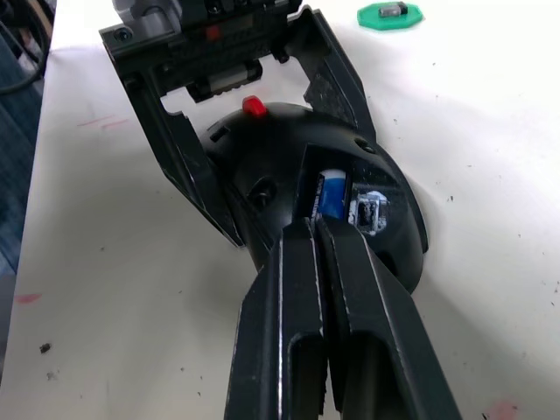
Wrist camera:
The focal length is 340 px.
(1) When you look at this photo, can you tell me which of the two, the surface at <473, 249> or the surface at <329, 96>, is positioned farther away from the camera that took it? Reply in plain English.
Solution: Probably the surface at <329, 96>.
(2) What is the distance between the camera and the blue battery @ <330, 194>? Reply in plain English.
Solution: Looks like 0.109 metres.
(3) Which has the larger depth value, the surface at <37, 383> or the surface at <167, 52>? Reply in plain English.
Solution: I'd go with the surface at <167, 52>.
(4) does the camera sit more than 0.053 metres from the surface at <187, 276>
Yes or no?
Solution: yes
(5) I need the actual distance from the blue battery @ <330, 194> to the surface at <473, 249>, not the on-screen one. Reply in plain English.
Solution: Approximately 0.054 metres.
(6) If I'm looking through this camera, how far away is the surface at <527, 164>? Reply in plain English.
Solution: 0.138 metres, roughly.
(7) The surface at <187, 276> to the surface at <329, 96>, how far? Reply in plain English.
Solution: About 0.093 metres, straight-line.
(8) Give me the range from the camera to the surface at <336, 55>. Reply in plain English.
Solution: About 0.141 metres from the camera.
